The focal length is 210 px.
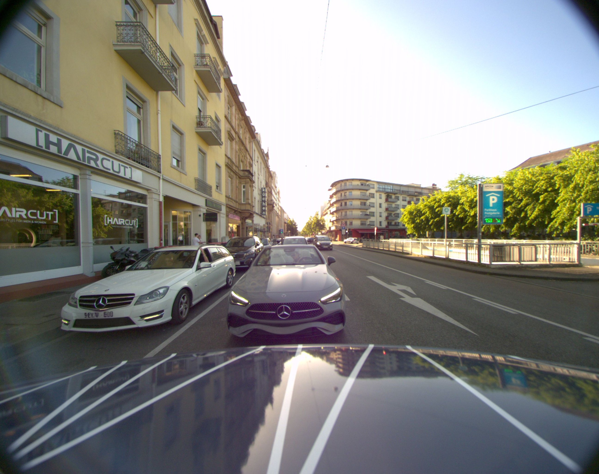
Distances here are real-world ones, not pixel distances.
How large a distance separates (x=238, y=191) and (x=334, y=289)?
2162 cm

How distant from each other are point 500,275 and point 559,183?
46.2 ft

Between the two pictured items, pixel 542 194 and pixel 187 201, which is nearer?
pixel 187 201

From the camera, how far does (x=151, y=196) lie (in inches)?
377

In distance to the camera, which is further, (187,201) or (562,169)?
(562,169)

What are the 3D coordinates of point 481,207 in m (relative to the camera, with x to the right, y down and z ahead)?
(8.82, -1.57, 10.27)

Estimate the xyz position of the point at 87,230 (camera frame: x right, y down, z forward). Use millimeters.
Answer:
(-6765, -294, 6685)

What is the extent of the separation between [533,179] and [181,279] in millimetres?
26824

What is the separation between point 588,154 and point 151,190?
88.5ft

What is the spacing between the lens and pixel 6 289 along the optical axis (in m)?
4.98

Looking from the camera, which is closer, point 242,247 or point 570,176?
point 242,247

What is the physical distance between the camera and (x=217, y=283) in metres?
5.83

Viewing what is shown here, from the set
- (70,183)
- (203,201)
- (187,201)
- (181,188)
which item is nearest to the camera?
(70,183)

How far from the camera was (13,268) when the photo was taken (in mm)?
5094

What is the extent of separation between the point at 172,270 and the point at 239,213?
60.6 ft

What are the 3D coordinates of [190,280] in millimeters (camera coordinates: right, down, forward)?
(-2349, 875, 4474)

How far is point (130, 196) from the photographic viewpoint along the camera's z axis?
32.8 ft

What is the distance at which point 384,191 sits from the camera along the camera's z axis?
64.9 m

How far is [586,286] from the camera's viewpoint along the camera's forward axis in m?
6.94

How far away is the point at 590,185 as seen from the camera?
43.6ft

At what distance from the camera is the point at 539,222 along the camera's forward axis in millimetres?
17749

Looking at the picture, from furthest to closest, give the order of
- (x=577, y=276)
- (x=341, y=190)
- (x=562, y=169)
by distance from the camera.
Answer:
(x=341, y=190) > (x=562, y=169) > (x=577, y=276)

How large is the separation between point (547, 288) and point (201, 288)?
10417mm
